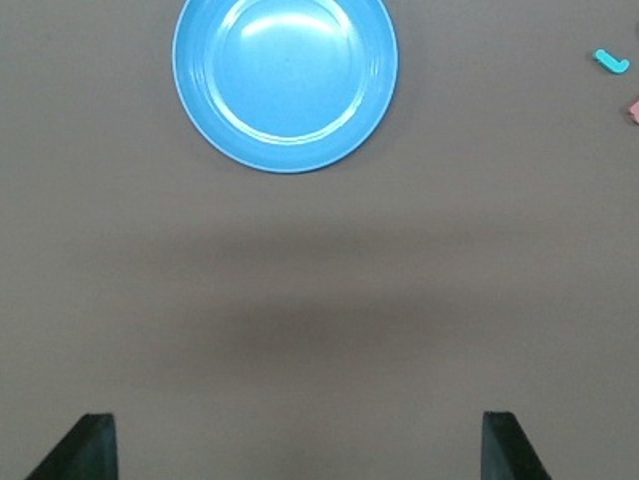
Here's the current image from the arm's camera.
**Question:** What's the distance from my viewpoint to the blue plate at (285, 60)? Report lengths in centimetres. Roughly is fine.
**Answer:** 56 cm.

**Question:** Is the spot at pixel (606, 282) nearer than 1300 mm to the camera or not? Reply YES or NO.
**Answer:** YES.

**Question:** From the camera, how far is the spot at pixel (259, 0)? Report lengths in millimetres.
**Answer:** 542 mm.

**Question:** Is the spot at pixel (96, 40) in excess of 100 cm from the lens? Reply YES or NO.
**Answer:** NO.

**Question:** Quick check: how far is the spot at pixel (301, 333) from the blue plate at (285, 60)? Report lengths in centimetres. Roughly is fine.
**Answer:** 26 cm.

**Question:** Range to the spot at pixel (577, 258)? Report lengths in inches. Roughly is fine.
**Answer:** 24 in.

